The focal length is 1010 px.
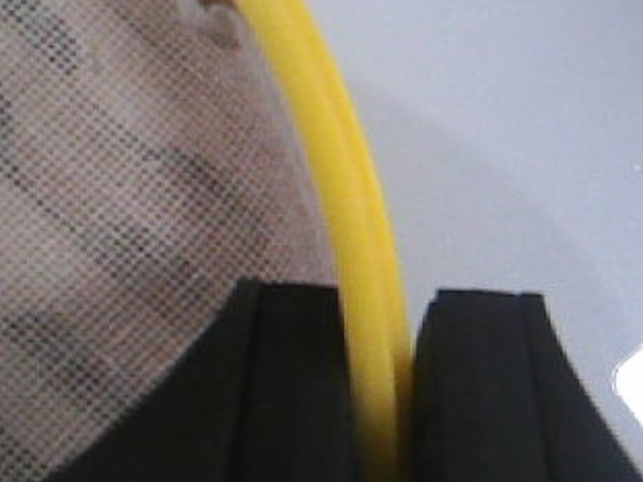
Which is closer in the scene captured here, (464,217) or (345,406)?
(345,406)

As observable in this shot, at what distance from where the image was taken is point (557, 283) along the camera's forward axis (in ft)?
0.790

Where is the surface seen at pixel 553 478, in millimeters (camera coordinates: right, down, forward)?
(19, 19, 84)

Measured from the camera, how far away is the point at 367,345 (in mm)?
104

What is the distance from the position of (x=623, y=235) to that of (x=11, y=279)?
0.498 feet

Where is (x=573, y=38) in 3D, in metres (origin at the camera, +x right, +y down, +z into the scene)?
(0.063, -0.050, 0.244)

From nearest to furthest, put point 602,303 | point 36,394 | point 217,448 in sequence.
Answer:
1. point 217,448
2. point 36,394
3. point 602,303

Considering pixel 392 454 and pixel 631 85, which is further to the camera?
pixel 631 85

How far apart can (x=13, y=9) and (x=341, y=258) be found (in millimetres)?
69

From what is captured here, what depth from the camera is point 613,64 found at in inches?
9.61

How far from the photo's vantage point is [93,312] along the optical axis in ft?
0.469

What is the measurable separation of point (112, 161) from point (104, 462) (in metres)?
0.068

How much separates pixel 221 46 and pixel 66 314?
4.2 cm

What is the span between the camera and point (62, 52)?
144 millimetres

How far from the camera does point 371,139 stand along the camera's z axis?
0.242 m

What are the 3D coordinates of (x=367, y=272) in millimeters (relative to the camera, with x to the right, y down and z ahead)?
(5, 3, 104)

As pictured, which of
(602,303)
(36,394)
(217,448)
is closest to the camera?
(217,448)

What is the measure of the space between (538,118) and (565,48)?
19 millimetres

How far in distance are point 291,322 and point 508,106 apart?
5.83 inches

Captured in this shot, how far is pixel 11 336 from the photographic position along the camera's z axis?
14.3 cm

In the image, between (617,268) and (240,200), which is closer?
(240,200)

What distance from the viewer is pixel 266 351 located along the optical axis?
0.340ft

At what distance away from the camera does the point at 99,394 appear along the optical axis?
0.142 metres
